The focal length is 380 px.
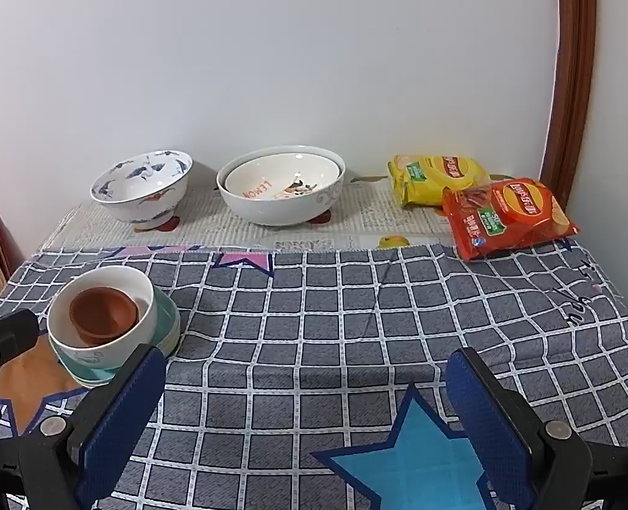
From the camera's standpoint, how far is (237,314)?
0.42m

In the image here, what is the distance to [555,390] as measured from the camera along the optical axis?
0.30 meters

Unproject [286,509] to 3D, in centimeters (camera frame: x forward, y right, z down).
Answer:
(24.2, -2.0, 19.6)

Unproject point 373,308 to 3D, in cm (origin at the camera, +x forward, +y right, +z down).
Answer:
(41.1, 6.6, 6.0)

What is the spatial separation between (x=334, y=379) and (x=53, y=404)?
0.30 metres

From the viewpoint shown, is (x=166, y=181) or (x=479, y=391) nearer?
(x=479, y=391)

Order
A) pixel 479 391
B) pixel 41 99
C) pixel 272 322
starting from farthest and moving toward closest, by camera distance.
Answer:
pixel 41 99
pixel 272 322
pixel 479 391

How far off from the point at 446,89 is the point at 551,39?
0.822 feet

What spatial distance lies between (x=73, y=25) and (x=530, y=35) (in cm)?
82.7

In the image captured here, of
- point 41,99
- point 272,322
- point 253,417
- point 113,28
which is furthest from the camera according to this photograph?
point 41,99

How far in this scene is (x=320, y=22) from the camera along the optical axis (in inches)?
20.45

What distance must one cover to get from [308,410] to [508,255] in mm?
343

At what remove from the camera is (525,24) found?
502mm

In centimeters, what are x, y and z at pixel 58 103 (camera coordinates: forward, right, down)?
(56.2, -49.3, -29.0)

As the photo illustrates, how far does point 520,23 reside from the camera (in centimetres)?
50.1

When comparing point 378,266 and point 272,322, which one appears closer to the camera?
point 272,322

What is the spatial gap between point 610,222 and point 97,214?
941mm

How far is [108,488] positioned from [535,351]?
0.38m

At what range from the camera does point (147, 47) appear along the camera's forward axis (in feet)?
1.72

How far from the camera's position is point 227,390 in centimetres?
32.6

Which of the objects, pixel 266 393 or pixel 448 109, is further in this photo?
pixel 448 109

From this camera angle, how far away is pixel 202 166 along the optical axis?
0.66 metres

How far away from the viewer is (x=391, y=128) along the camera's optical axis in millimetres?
628
